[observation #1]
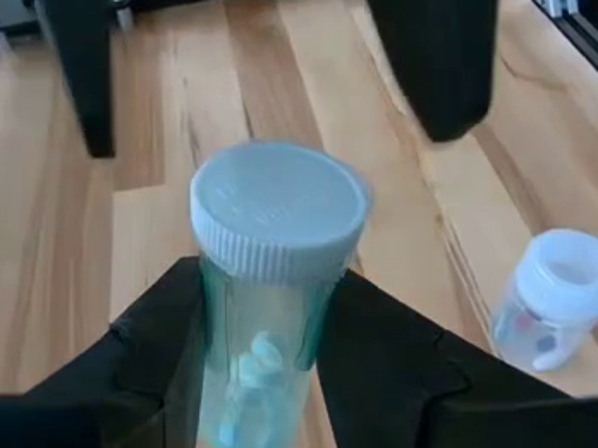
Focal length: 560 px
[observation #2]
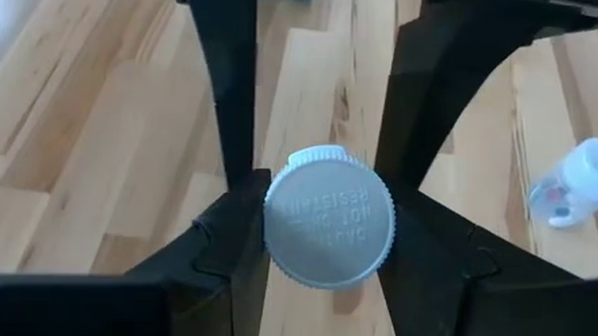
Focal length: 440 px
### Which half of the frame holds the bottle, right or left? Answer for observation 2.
right

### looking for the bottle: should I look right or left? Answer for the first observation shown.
right

